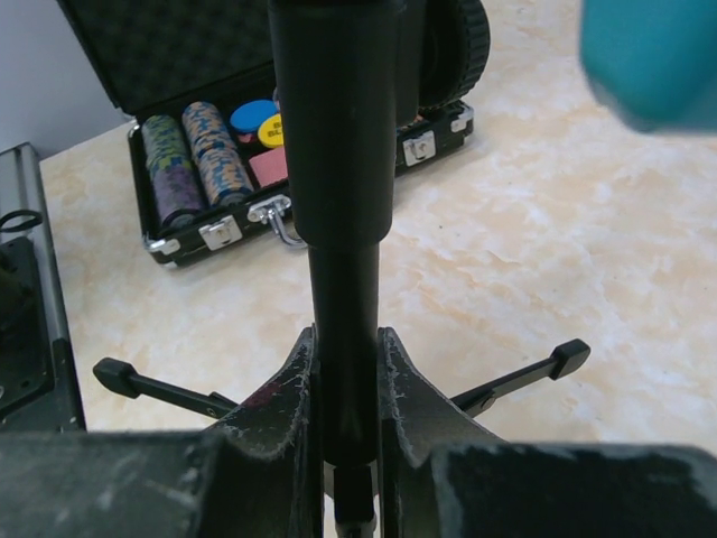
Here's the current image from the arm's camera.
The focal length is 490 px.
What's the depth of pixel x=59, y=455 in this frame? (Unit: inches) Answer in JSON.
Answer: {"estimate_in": 1.3}
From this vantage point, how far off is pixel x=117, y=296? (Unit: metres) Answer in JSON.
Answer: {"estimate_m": 0.405}
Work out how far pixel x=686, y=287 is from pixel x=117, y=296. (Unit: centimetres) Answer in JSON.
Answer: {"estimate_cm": 42.6}
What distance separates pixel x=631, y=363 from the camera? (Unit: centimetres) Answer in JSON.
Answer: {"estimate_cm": 28.4}
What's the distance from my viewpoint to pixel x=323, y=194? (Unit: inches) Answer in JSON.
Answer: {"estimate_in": 3.3}
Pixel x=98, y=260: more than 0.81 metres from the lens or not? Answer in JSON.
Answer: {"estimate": false}
